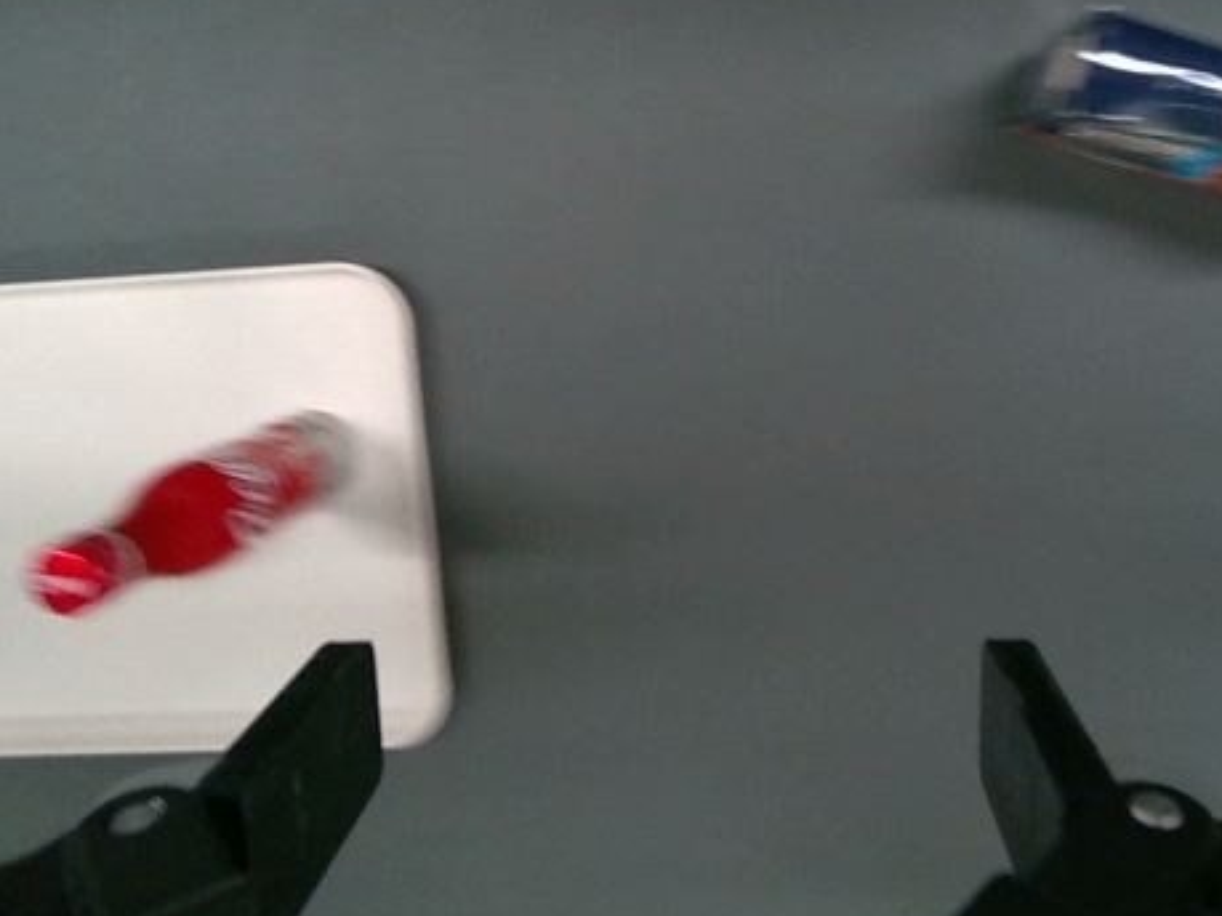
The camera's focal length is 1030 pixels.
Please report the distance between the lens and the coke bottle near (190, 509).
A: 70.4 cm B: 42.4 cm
B
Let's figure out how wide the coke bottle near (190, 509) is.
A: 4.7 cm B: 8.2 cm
A
